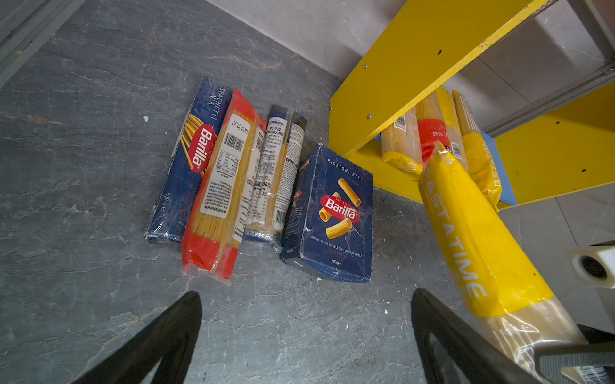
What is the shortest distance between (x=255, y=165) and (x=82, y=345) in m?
0.277

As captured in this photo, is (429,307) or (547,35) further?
(547,35)

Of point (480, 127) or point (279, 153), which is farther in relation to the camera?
point (480, 127)

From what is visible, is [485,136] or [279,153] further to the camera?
[485,136]

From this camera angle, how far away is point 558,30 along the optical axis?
1.712 ft

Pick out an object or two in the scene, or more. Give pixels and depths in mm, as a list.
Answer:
- bag (466,239): 211 mm

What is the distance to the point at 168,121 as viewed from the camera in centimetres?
35.7

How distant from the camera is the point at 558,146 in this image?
0.533 metres

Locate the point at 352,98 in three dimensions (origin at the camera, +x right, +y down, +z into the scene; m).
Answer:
(0.099, -0.170, 0.470)

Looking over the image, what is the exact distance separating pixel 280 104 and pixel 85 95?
318mm

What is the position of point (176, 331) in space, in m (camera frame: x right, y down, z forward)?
(-0.048, 0.051, 0.079)

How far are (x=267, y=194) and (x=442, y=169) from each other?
0.247 meters

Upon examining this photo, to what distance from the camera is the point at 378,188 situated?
0.541m

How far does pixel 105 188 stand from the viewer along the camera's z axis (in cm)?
28.8

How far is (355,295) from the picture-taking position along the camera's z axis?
0.407 metres

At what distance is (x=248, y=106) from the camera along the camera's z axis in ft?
1.254

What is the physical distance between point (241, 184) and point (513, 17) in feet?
1.200

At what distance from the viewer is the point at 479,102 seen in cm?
71.4
